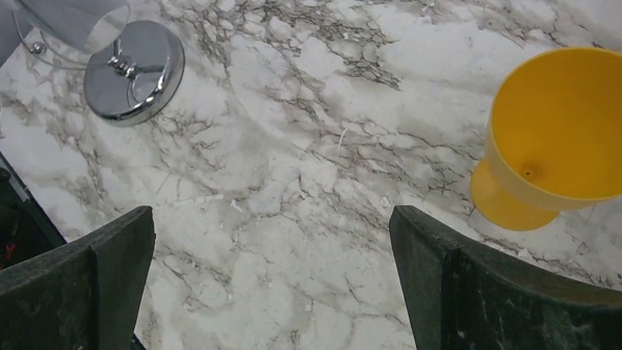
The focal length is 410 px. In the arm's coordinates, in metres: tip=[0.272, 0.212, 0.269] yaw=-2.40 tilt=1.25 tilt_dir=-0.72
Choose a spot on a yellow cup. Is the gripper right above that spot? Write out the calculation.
Yellow cup: at (555, 128)
Going straight down, the gripper lands at: (369, 271)
Error right in the picture: about 0.137 m
Error up in the picture: about 0.070 m
Picture right, in the arm's axes = (cos(yaw), sin(yaw)) = (cos(-2.40), sin(-2.40)) = (-0.737, -0.675)
Picture up, in the arm's axes = (-sin(yaw), cos(yaw)) = (0.675, -0.737)
Move = error right * picture right + error up * picture up = 0.137 * (-0.737, -0.675) + 0.070 * (0.675, -0.737) = (-0.054, -0.144) m
Goal = tip + move = (0.272, 0.212) + (-0.054, -0.144) = (0.218, 0.068) m
Distance to move = sqrt((-0.054)^2 + (-0.144)^2) = 0.154 m
Lined up (within 0.02 m)? 0.154 >= 0.02, so no
